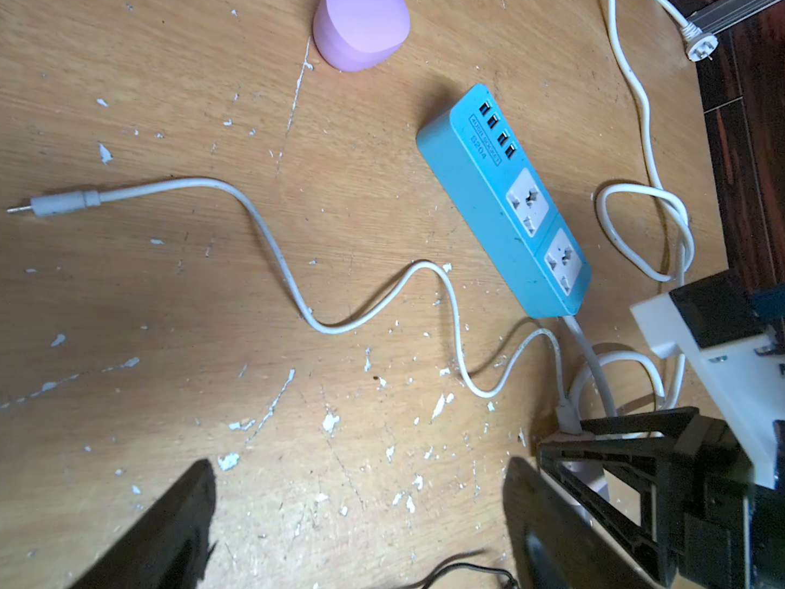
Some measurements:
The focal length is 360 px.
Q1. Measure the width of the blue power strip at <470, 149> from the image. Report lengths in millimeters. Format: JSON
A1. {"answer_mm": 57}

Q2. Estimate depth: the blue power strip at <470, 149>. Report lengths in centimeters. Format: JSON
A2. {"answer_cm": 22.1}

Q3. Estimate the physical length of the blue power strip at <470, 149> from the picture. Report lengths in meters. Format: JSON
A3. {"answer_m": 0.155}

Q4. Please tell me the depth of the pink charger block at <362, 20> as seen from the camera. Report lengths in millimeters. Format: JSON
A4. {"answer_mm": 198}

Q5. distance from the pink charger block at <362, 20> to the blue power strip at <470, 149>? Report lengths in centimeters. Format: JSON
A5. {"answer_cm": 9.2}

